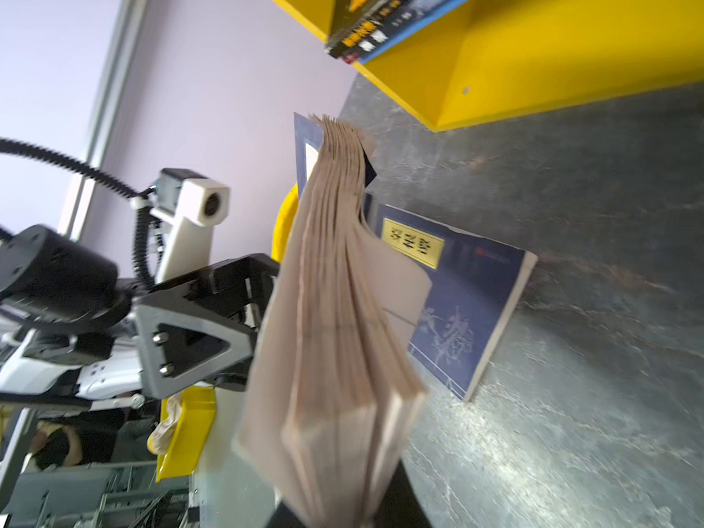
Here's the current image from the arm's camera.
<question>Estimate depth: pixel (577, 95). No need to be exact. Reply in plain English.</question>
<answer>About 0.24 meters from the camera.</answer>
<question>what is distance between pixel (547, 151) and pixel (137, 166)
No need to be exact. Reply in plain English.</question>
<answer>0.67 meters or so.</answer>
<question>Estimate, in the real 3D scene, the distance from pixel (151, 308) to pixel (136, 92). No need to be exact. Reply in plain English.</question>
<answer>About 0.53 meters, straight-line.</answer>
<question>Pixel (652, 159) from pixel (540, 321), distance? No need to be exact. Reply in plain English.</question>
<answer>My estimate is 0.13 meters.</answer>
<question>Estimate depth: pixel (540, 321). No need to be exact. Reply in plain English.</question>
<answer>Roughly 0.23 meters from the viewpoint.</answer>
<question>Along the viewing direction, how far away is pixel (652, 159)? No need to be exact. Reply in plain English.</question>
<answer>0.20 meters or so.</answer>
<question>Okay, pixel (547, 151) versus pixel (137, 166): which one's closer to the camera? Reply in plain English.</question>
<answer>Pixel (547, 151), I think.</answer>
